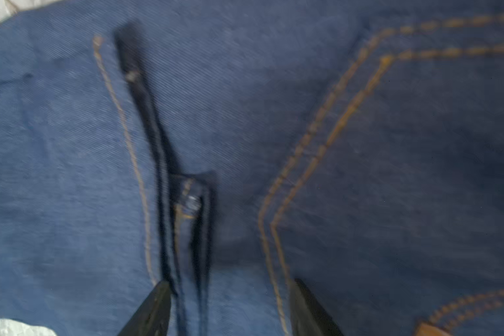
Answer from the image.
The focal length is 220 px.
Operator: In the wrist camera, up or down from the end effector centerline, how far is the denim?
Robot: Up by 6.5 cm
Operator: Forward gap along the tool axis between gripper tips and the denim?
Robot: 3.1 cm
